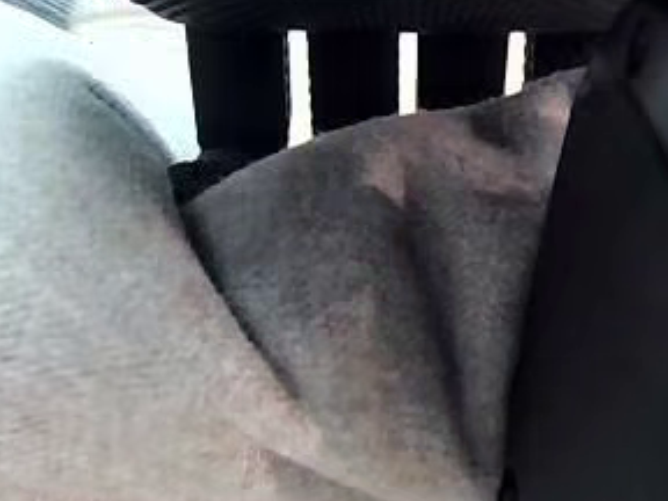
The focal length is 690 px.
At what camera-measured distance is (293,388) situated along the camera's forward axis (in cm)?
7.1

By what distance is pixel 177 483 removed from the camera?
0.074 m

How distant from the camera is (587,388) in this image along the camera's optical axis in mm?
61

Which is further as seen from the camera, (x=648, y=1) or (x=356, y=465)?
(x=356, y=465)

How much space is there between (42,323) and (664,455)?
0.190ft

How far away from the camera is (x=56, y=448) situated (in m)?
0.073

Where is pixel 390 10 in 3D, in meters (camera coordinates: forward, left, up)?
(0.074, -0.006, 0.027)

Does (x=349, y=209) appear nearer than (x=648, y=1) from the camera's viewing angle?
No

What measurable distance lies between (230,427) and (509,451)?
0.028m

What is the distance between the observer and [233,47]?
103 mm

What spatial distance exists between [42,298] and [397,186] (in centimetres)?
3.6

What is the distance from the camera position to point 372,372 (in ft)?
0.229

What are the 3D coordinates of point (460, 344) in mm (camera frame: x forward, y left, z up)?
(69, -13, -9)

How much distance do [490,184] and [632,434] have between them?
2.7 centimetres

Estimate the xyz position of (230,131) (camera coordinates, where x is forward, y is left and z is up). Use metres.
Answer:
(0.108, 0.016, 0.019)

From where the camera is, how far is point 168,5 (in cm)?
7.5

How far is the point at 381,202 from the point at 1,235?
0.037 metres

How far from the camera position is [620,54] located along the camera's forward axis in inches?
2.10

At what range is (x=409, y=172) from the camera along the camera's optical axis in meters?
0.072

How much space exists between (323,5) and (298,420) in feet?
0.142
